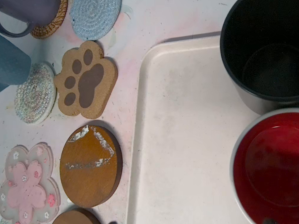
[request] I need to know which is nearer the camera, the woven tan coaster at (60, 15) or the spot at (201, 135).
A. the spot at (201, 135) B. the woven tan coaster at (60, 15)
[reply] A. the spot at (201, 135)
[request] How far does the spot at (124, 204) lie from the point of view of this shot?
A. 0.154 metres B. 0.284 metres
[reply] B. 0.284 metres
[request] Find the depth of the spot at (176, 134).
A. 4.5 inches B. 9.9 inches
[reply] B. 9.9 inches
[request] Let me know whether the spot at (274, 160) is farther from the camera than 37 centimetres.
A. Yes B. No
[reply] B. No
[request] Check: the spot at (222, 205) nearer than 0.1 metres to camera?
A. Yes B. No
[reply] B. No
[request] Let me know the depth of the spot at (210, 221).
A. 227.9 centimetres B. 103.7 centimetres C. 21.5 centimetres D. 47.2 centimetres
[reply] C. 21.5 centimetres
